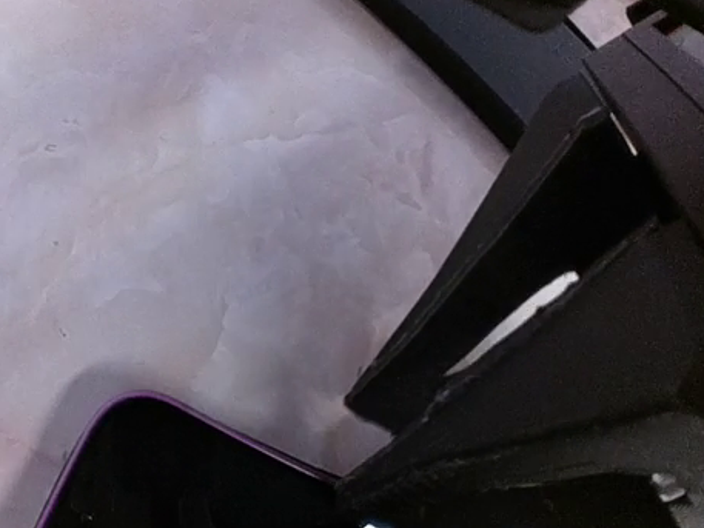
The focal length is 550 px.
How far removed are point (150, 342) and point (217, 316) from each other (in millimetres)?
17

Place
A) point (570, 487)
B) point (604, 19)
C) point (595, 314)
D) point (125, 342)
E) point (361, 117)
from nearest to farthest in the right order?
point (595, 314) < point (570, 487) < point (125, 342) < point (361, 117) < point (604, 19)

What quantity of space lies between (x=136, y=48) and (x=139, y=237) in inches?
2.37

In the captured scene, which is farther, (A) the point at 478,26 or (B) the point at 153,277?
(A) the point at 478,26

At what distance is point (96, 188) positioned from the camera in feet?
0.407

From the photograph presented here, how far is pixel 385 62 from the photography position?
0.166m

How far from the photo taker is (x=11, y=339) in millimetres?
106

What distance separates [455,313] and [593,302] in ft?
0.106

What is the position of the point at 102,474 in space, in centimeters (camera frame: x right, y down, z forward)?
(-4.5, 3.7, 8.6)

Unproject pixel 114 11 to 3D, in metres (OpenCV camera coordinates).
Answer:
(-0.071, -0.078, 0.143)

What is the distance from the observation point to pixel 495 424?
0.204 feet

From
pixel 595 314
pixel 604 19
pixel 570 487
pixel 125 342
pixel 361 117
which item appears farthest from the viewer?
pixel 604 19

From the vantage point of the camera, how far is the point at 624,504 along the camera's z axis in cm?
7.4

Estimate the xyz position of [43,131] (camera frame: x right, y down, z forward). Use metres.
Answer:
(-0.080, -0.036, 0.124)

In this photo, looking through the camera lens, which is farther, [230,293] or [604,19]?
[604,19]

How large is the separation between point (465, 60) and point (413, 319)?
0.107 metres

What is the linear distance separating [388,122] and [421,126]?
0.034 ft

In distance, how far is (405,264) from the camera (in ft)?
0.468

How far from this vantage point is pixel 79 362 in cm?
10.9

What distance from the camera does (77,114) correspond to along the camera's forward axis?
12.9 cm

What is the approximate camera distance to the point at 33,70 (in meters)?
0.129

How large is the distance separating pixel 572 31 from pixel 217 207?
158 mm

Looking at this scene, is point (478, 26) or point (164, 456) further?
point (478, 26)
